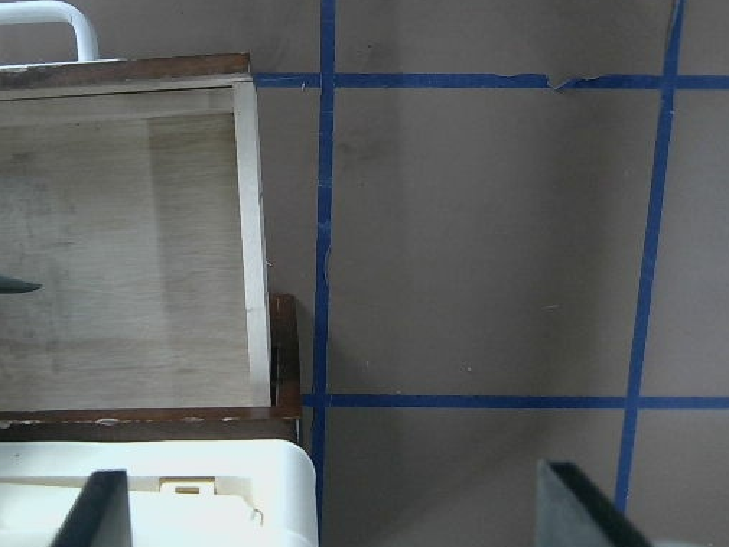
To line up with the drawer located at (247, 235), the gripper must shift left.
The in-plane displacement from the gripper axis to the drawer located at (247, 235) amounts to 28 millimeters to the left and 41 millimeters up.
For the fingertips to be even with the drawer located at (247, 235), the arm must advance 167 millimeters.
